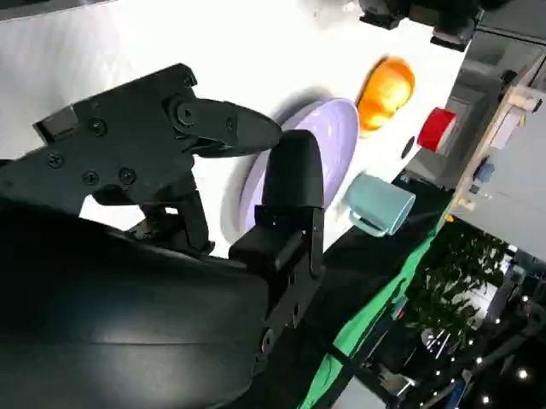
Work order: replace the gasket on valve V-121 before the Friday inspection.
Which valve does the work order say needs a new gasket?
Valve V-121

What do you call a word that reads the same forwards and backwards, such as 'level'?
It is called a palindrome.

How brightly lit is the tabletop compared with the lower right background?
The tabletop is brightly lit, while the lower right background is much darker.

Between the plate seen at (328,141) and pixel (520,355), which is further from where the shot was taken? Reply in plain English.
Pixel (520,355) is the farther one.

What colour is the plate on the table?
The plate is light purple.

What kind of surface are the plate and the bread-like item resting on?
They are on a white, smooth tabletop.

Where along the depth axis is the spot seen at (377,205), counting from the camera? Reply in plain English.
The camera is 55.8 cm from the spot seen at (377,205).

